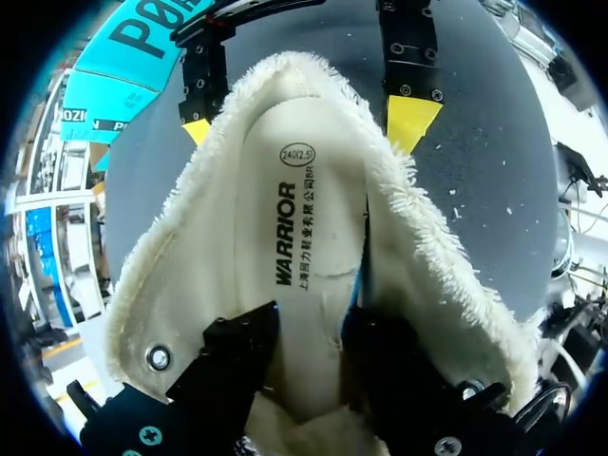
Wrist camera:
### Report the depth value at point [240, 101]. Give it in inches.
~2.7 inches

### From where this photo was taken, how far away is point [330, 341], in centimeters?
~10.0 centimeters

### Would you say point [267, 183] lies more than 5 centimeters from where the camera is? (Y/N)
Y

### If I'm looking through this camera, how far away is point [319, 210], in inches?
~3.8 inches

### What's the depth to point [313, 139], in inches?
~3.5 inches

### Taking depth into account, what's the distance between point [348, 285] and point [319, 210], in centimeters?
~3.9 centimeters

